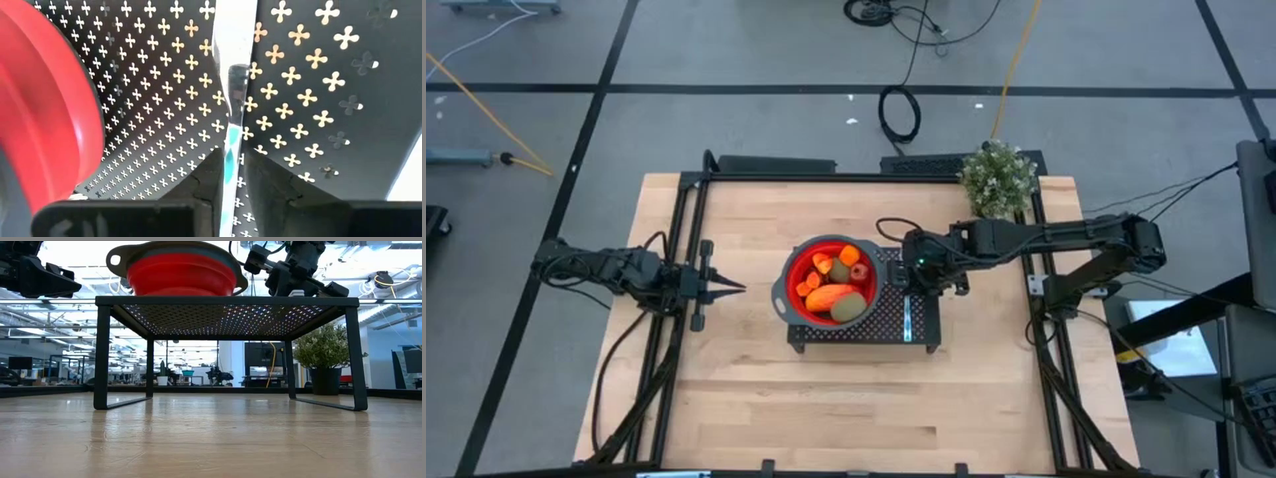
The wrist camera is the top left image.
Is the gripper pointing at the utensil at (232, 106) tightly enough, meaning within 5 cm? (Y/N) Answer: Y
